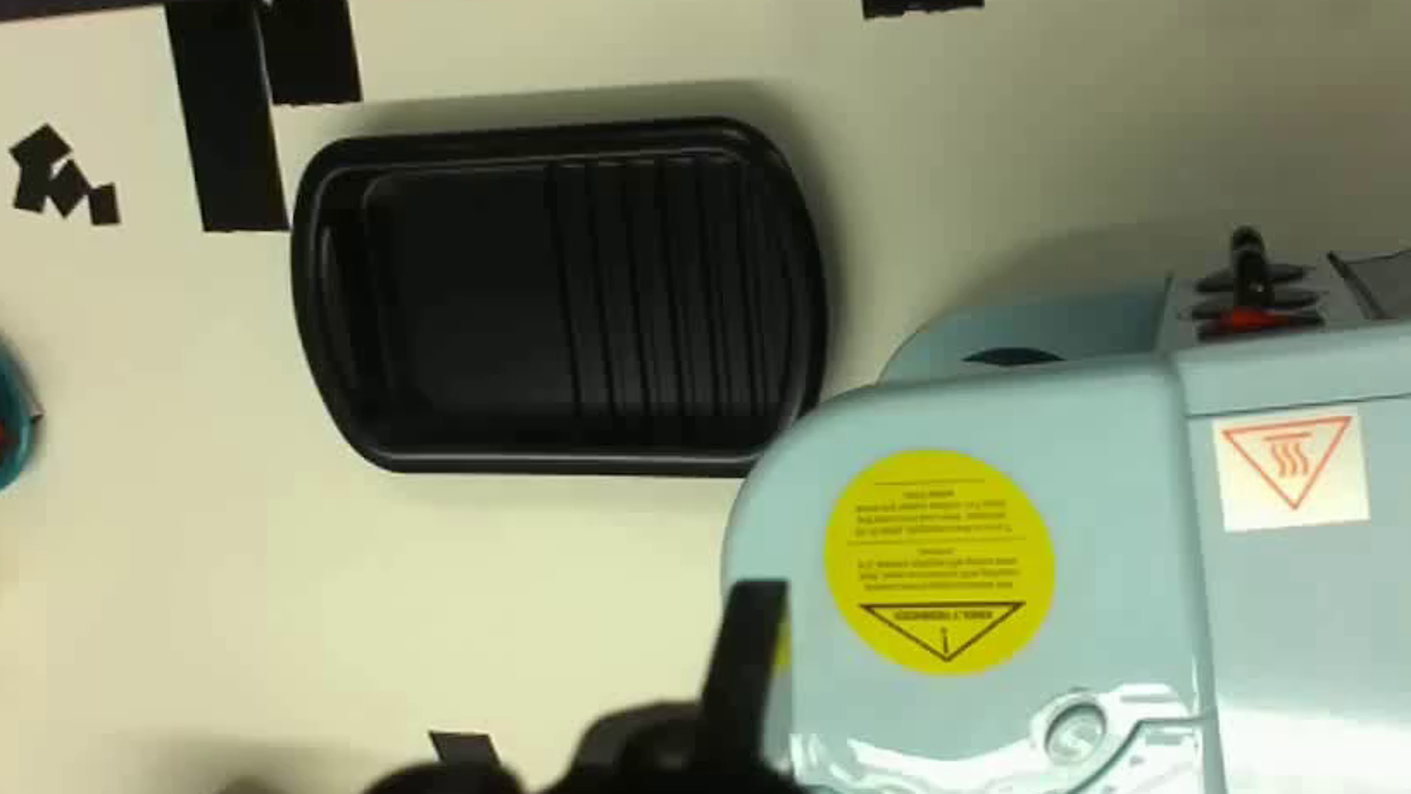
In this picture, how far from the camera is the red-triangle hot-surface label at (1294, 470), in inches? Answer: Looks like 12.7in.
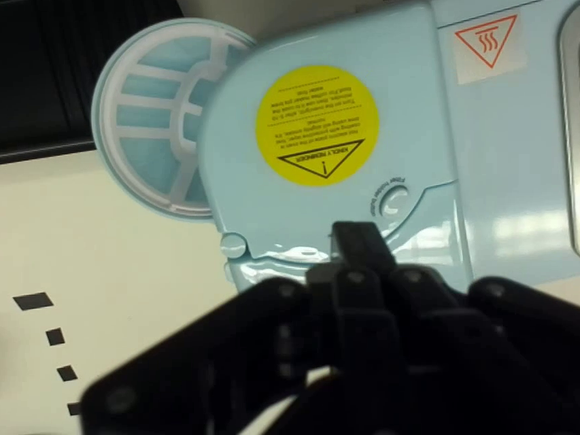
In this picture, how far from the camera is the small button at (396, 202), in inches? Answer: Looks like 10.9in.
